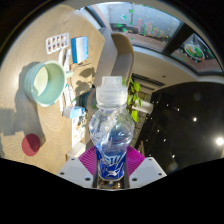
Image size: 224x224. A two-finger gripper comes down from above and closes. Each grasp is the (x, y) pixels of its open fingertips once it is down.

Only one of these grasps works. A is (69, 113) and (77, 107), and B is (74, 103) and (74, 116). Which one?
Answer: B

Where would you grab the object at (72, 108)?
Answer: [[70, 119], [71, 102]]

